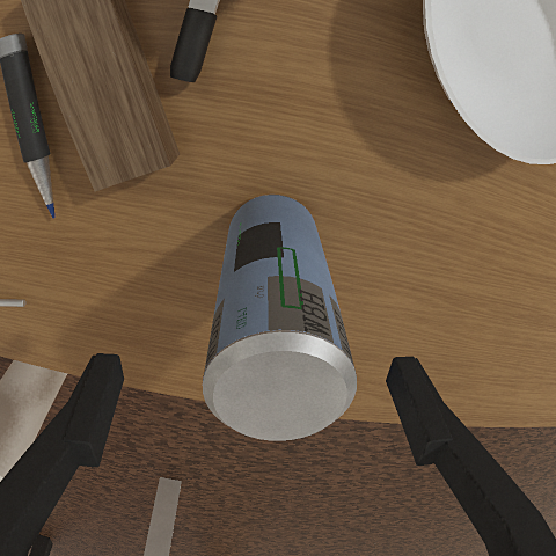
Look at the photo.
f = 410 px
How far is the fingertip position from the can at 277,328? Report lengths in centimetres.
3.0 centimetres
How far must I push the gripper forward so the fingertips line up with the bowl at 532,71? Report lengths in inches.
4.1 inches
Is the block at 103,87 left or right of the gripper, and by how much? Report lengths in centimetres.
7.4 centimetres left
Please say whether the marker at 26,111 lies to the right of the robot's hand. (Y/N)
N
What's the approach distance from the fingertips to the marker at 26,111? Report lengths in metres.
0.108 metres
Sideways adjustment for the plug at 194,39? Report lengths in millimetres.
29 millimetres left
